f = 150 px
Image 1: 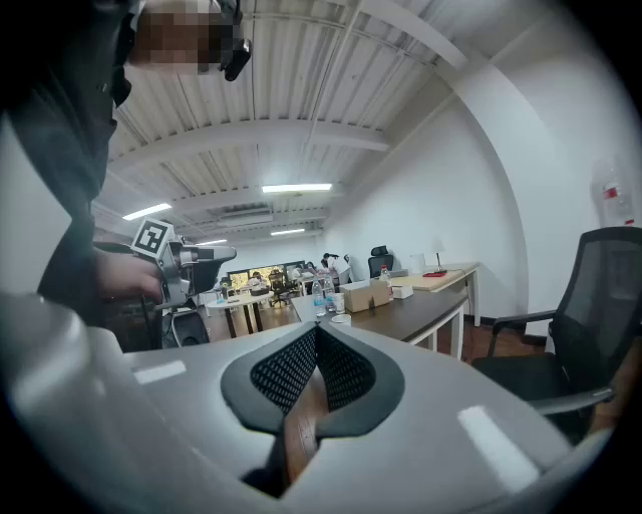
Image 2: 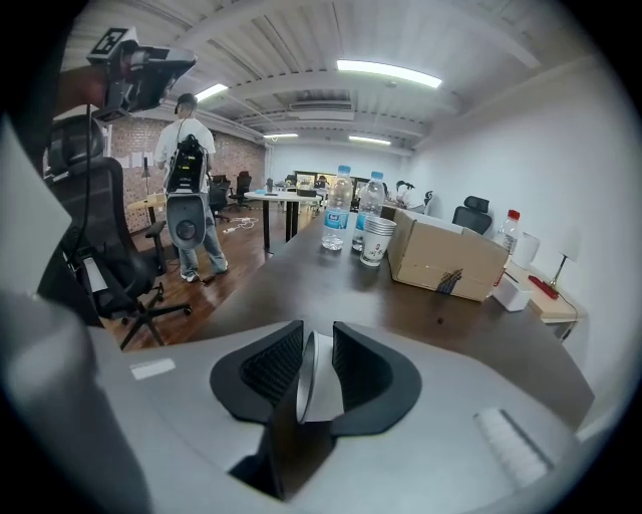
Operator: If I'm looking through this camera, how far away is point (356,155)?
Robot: It's roughly 4.31 m from the lens.
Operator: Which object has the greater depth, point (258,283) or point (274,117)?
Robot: That's point (274,117).
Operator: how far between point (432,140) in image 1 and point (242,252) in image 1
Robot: 5.26 m
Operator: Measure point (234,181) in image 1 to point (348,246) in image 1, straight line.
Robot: Estimated: 3.08 m.
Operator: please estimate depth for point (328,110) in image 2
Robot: Roughly 2.49 m from the viewpoint.
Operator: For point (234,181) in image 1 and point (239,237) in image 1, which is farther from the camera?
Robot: That's point (239,237) in image 1.
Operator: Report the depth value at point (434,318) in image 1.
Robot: It's about 0.47 m away.
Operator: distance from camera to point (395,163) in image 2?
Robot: Roughly 4.20 m.
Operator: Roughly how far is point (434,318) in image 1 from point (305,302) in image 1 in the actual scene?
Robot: Straight line: 0.92 m.
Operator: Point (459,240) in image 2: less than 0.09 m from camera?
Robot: no
